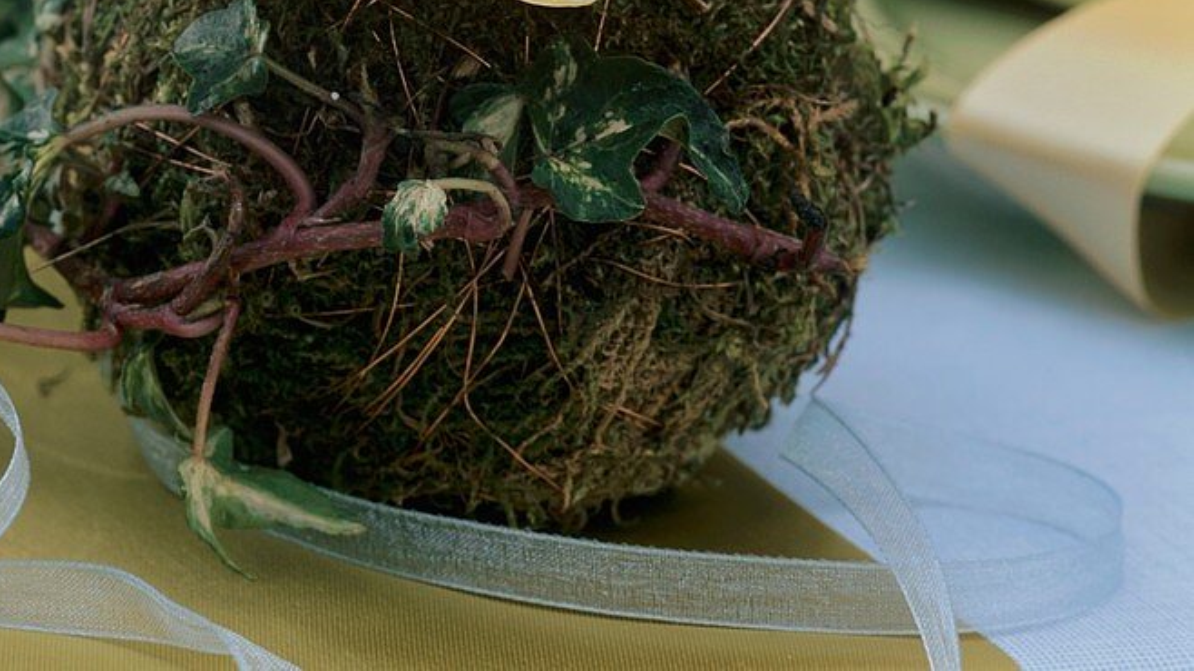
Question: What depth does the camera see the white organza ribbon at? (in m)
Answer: 0.375

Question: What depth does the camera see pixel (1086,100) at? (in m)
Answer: 0.456

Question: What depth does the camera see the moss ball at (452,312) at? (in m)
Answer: 0.368

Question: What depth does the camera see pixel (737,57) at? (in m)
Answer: 0.374

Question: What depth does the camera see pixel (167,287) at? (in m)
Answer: 0.375

